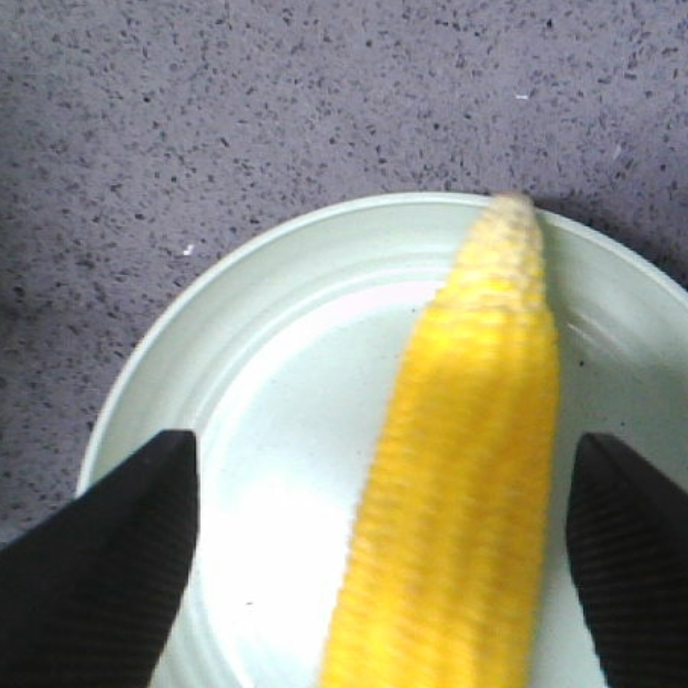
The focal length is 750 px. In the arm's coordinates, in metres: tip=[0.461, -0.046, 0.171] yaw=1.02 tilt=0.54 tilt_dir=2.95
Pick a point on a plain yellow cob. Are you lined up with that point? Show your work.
Plain yellow cob: pixel (439, 596)
Going straight down, the gripper lands at: (432, 461)
Offset right in the picture ≈ 0.002 m
Offset up in the picture ≈ -0.029 m
Picture right, in the arm's axes = (cos(yaw), sin(yaw)) = (cos(1.02), sin(1.02)) = (0.523, 0.852)
Picture up, in the arm's axes = (-sin(yaw), cos(yaw)) = (-0.852, 0.523)
Move = offset right * picture right + offset up * picture up = 0.002 * (0.523, 0.852) + (-0.029) * (-0.852, 0.523) = (0.026, -0.013) m
New position = tip + move = (0.461, -0.046) + (0.026, -0.013) = (0.487, -0.059) m
Length of the move = sqrt(0.026^2 + (-0.013)^2) = 0.029 m
Lined up (within 0.02 m)? 0.029 >= 0.02, so no
